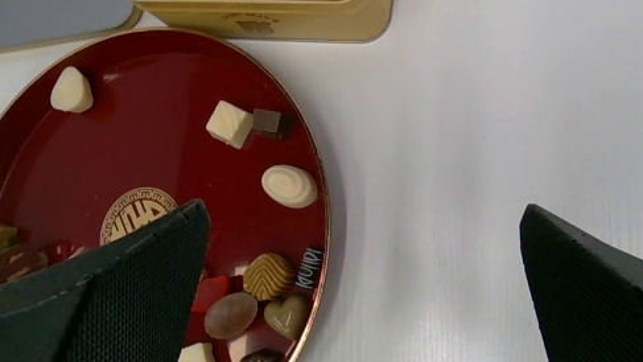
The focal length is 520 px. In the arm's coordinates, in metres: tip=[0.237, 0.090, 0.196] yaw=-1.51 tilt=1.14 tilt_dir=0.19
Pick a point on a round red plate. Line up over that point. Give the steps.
Round red plate: at (50, 172)
Going straight down, the gripper lands at: (444, 252)
Offset right in the image ≈ -0.306 m
Offset up in the image ≈ 0.063 m
Image right, in the arm's axes = (cos(yaw), sin(yaw)) = (cos(-1.51), sin(-1.51)) = (0.061, -0.998)
Image up, in the arm's axes = (-sin(yaw), cos(yaw)) = (0.998, 0.061)
Move = offset right * image right + offset up * image up = -0.306 * (0.061, -0.998) + 0.063 * (0.998, 0.061) = (0.044, 0.309) m
Target = tip + move = (0.237, 0.090) + (0.044, 0.309) = (0.281, 0.399) m
Distance to move = sqrt(0.044^2 + 0.309^2) = 0.312 m
Lined up to begin with (within 0.02 m)? 0.312 >= 0.02, so no
